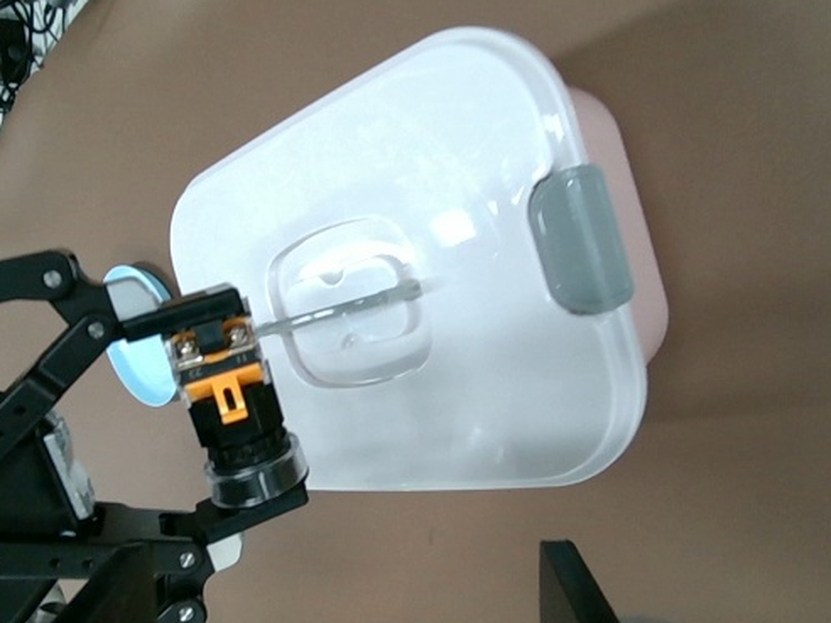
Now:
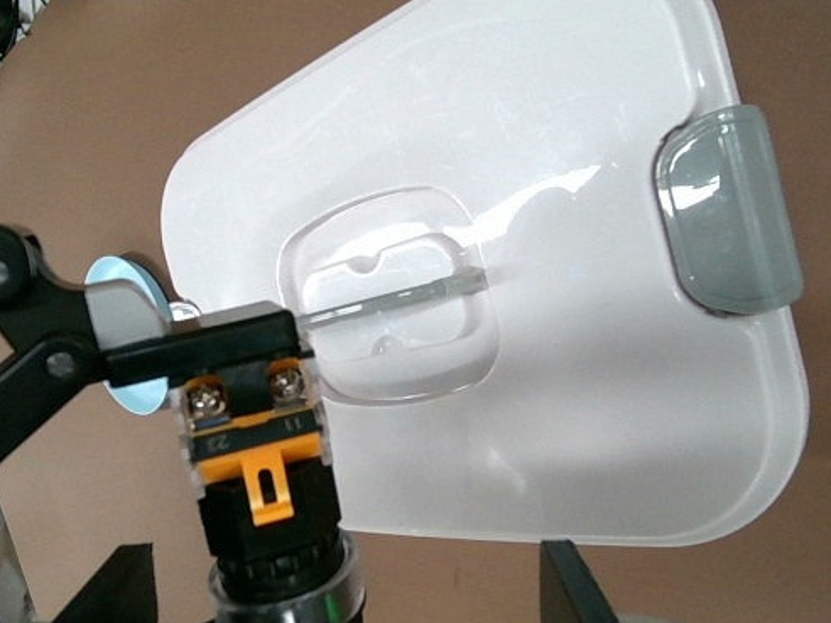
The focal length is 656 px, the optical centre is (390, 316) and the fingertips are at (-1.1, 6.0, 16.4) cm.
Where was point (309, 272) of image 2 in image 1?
[291, 284]
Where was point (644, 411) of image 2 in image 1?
[532, 386]
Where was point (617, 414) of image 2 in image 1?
[513, 390]
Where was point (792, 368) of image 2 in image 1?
[631, 352]
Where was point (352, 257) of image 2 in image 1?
[323, 272]
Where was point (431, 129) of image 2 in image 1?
[376, 175]
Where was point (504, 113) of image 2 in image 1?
[426, 166]
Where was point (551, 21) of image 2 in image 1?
[454, 100]
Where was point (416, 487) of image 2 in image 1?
[379, 452]
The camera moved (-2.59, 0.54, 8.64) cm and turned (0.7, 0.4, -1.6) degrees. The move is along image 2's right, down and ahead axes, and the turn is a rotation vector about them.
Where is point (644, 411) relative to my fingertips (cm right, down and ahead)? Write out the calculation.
In image 1: (532, 386)
Lens distortion: small
Without the rotation = (532, 386) rotated by (-0.7, -0.4, 1.6) degrees = (525, 398)
Disparity in x = 525 - 644 = -119 px
Pixels from centre = 525 - 390 = 135 px
Depth = (focal length * move right - pixels from centre * move ahead) / disparity = (656 * (-2.59) - 135 * 8.64) / (-119) = (-1699.04 - 1166.4) / (-119) = -2865.44 / (-119) = 24.1 cm
Right of the camera = (x - centre x) * depth / focal length = (644 - 390) * 24.1 / 656 = 9.3 cm
Down from the camera = (y - centre y) * depth / focal length = (411 - 316) * 24.1 / 656 = 3.5 cm
From the fingertips = (right, down, depth) - fingertips = (9.3, 3.5, 24.1) - (-1.1, 6.0, 16.4) = (10.4, -2.5, 7.7) cm
Would closing now pinch that exact spot? no
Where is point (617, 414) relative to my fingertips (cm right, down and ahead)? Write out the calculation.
In image 1: (513, 390)
Lens distortion: small
Without the rotation = (513, 390) rotated by (-0.7, -0.4, 1.6) degrees = (506, 401)
Disparity in x = 506 - 617 = -111 px
Pixels from centre = 506 - 390 = 116 px
Depth = (focal length * move right - pixels from centre * move ahead) / disparity = (656 * (-2.59) - 116 * 8.64) / (-111) = (-1699.04 - 1002.24) / (-111) = -2701.28 / (-111) = 24.3 cm
Right of the camera = (x - centre x) * depth / focal length = (617 - 390) * 24.3 / 656 = 8.4 cm
Down from the camera = (y - centre y) * depth / focal length = (414 - 316) * 24.3 / 656 = 3.6 cm
From the fingertips = (right, down, depth) - fingertips = (8.4, 3.6, 24.3) - (-1.1, 6.0, 16.4) = (9.5, -2.4, 7.9) cm
Would closing now pinch that exact spot? no
